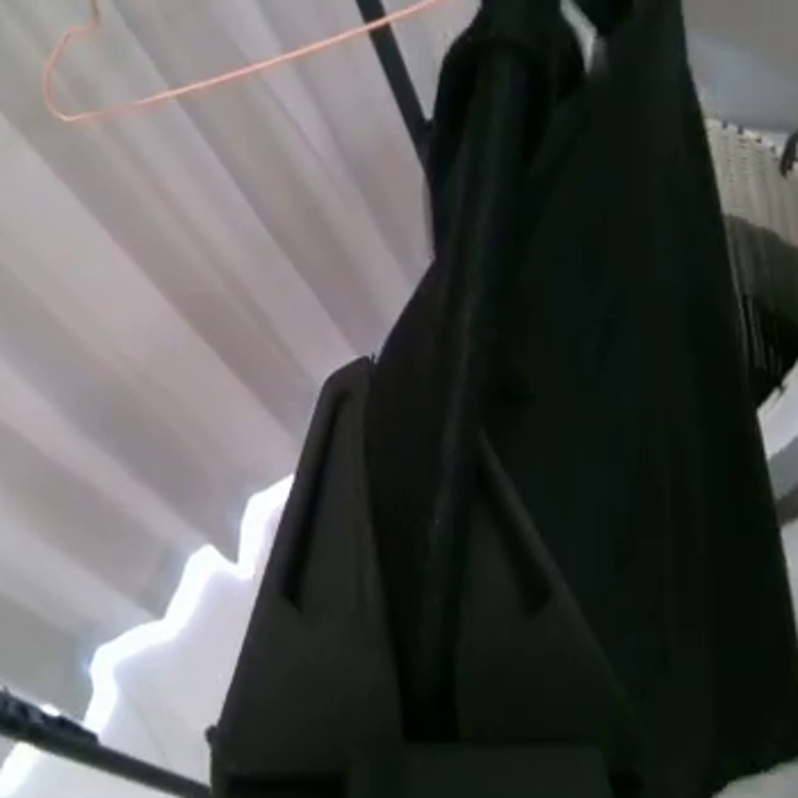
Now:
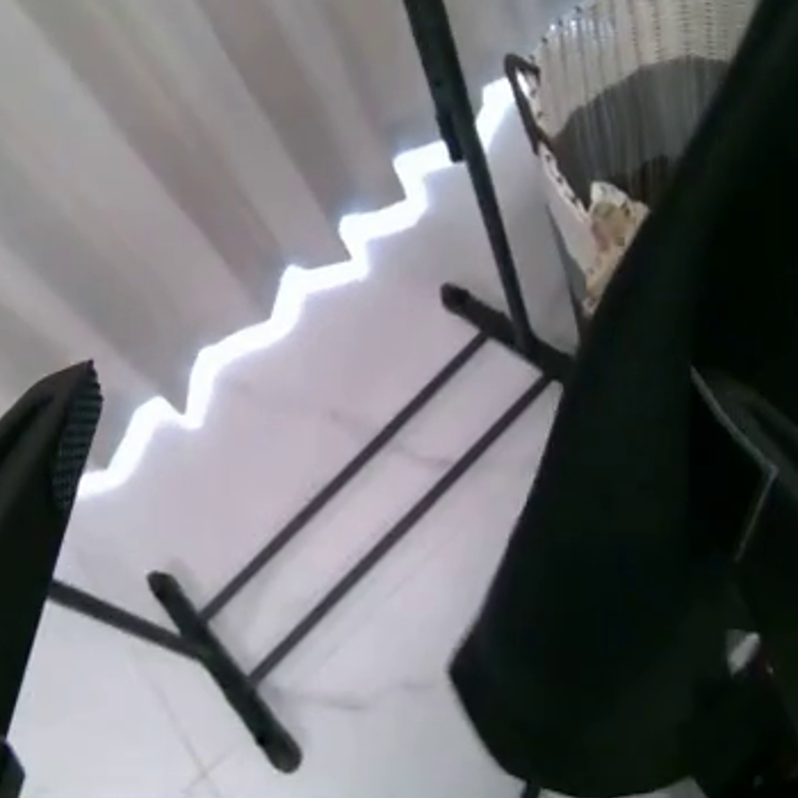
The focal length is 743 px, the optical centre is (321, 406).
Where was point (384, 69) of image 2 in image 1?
[410, 225]
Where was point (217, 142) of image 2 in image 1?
[259, 303]
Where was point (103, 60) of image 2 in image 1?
[155, 243]
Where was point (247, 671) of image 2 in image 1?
out of view
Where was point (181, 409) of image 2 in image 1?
[230, 554]
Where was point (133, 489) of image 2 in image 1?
[186, 638]
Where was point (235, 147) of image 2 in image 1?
[276, 306]
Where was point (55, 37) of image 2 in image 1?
[113, 228]
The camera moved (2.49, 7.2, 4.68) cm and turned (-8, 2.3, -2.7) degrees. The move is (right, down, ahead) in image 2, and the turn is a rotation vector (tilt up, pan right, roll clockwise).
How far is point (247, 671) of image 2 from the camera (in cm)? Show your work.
In image 1: out of view, so can't triangulate
Estimated depth ≈ 114.2 cm
